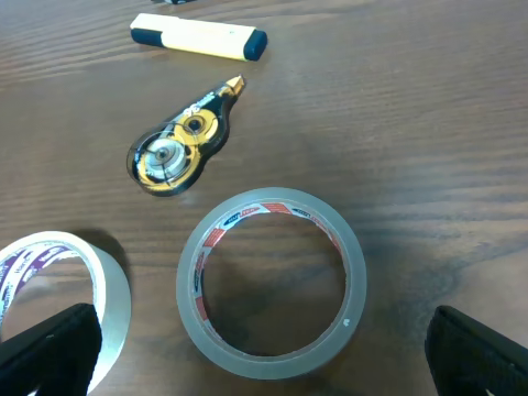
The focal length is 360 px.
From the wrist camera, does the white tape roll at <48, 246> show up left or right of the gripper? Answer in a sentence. Compared with the jaws, the white tape roll at <48, 246> is off to the left.
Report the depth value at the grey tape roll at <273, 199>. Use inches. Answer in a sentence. Measured from the camera, the grey tape roll at <273, 199> is 7.6 inches away.
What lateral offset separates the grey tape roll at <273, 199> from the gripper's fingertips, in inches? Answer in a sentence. Measured left/right from the fingertips, the grey tape roll at <273, 199> sits 0.3 inches to the right.
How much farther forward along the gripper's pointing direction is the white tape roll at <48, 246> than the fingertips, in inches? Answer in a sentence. The forward offset of the white tape roll at <48, 246> from the gripper's fingertips along the approach axis is 3.9 inches.
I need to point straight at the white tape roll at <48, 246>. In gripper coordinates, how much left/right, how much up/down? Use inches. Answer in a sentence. The in-plane displacement from the gripper axis to the white tape roll at <48, 246> amounts to 4.8 inches to the left and 1.7 inches down.
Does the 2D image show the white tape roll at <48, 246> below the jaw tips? No.
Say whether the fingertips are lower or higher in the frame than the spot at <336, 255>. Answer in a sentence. In the frame, the fingertips appear lower than the spot at <336, 255>.
